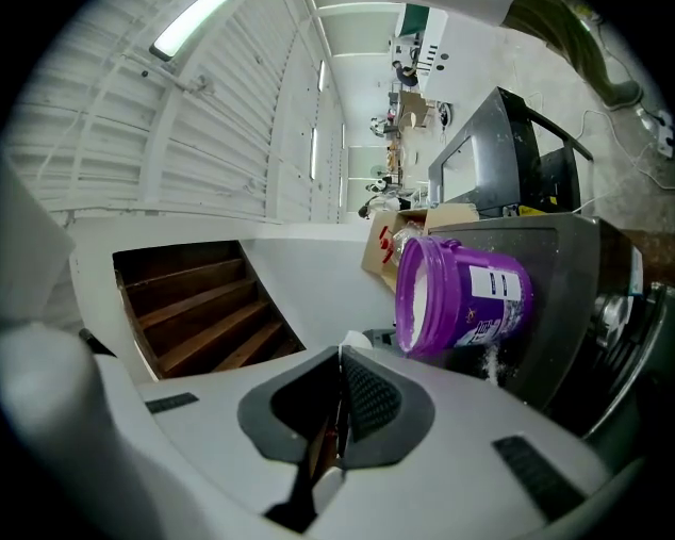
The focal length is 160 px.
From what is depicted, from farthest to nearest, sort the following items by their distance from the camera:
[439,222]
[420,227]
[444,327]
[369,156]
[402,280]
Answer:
[369,156] → [420,227] → [439,222] → [402,280] → [444,327]

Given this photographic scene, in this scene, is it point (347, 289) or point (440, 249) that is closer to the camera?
point (440, 249)

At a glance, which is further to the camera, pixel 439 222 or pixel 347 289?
pixel 347 289

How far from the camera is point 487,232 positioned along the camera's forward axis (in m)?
0.23

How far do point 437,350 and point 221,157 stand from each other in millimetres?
2219

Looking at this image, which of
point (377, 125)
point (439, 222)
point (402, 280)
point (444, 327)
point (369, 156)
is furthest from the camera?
point (369, 156)

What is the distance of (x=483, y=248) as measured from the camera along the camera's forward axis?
237 mm

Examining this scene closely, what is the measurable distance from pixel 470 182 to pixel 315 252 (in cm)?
137.7

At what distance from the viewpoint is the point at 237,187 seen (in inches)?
64.58

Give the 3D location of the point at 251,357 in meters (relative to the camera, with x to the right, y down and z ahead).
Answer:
(-0.709, 0.721, 1.153)

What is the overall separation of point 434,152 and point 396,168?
2470 mm

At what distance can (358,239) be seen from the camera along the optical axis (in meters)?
1.56

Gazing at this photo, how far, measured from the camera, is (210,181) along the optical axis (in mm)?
1258

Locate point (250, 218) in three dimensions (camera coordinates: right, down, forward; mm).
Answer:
(-981, -575, 1655)

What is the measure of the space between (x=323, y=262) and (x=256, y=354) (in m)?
1.05

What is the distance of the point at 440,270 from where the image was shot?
0.15 meters

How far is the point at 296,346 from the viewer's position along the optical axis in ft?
5.44

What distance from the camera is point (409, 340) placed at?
0.23 m

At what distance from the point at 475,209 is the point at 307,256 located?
142.8 cm

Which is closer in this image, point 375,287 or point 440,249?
point 440,249

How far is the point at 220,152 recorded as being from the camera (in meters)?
1.28

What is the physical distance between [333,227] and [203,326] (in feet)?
5.92

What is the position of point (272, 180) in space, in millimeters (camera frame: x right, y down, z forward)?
(-987, -1340, 2145)
